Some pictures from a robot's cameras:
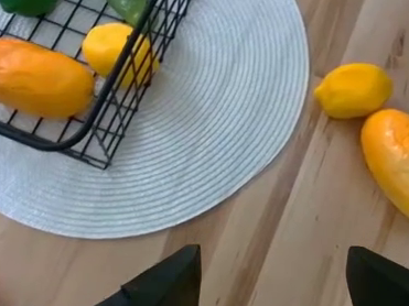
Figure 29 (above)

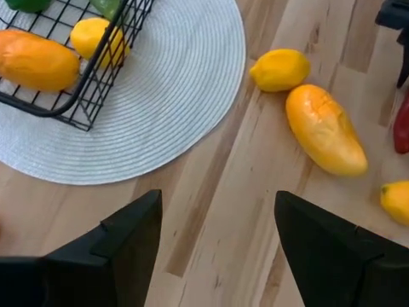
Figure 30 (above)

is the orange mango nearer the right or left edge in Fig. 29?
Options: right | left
left

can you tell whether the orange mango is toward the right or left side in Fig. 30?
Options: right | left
left

